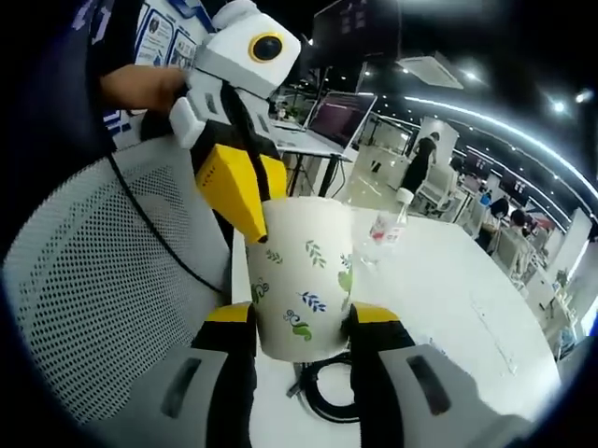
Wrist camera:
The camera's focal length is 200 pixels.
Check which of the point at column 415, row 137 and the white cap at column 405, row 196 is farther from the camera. The point at column 415, row 137.
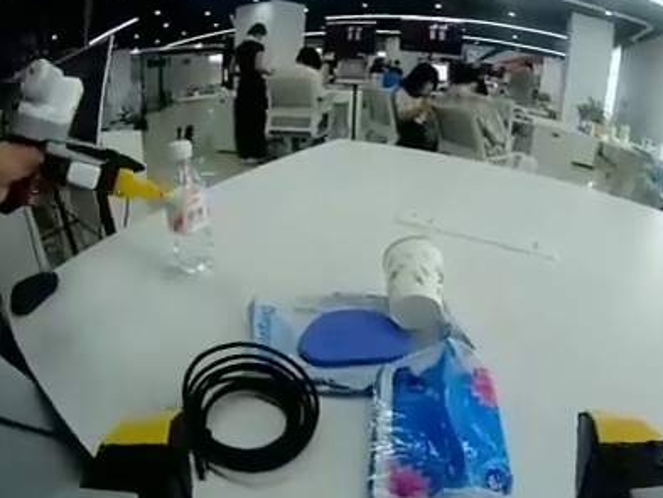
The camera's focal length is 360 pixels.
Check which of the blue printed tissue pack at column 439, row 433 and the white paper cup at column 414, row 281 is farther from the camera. The white paper cup.
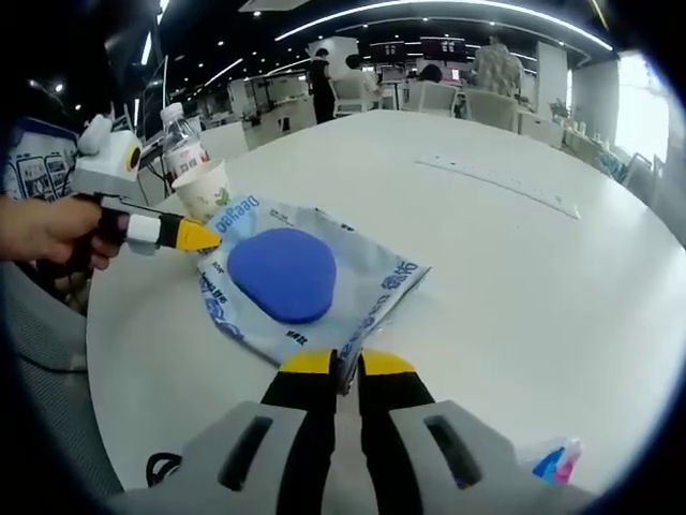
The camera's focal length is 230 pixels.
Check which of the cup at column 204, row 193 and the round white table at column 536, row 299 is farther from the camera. The cup.
